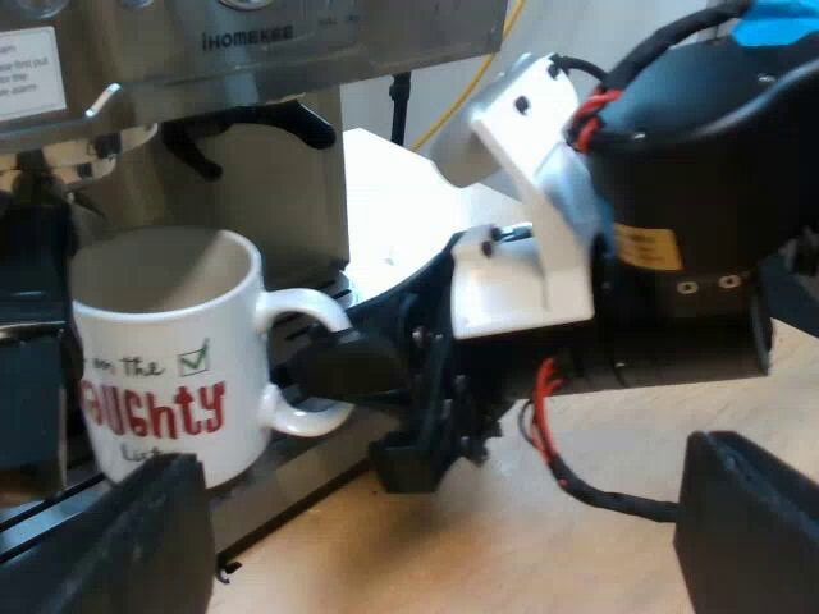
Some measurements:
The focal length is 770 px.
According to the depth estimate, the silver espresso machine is 0.25 m from the camera.
